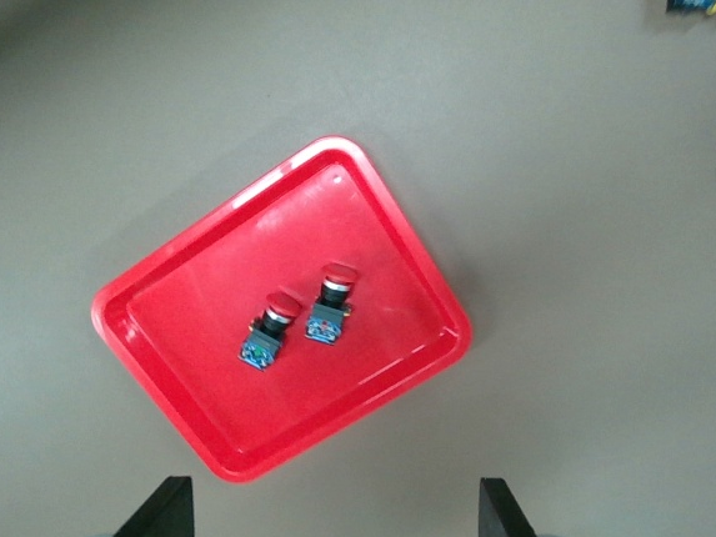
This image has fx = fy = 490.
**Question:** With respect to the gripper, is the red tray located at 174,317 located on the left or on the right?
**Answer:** Left, as far as I can tell.

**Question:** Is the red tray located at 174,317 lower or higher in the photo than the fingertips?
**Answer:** The red tray located at 174,317 is higher in the photo.

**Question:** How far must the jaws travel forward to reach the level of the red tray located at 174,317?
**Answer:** It's 0.364 metres.

